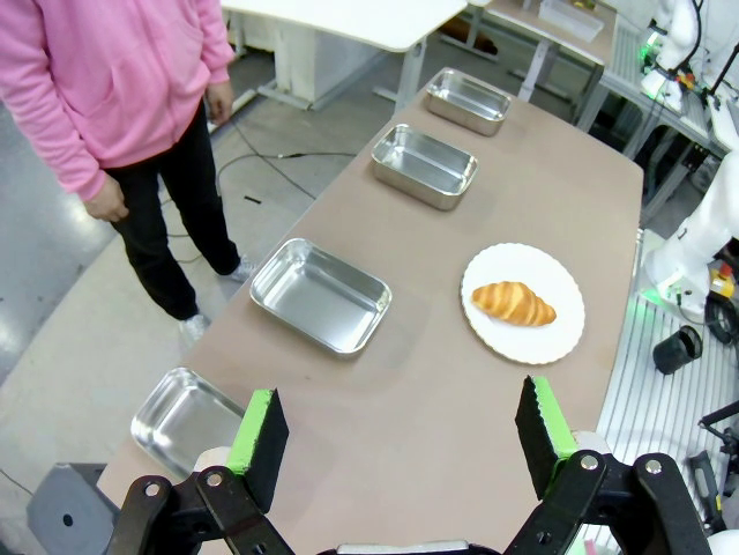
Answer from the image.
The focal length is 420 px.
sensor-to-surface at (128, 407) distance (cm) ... 136
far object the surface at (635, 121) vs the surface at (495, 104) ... surface at (635, 121)
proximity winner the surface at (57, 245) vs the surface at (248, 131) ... surface at (57, 245)
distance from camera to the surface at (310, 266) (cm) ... 65
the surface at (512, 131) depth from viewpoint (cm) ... 91
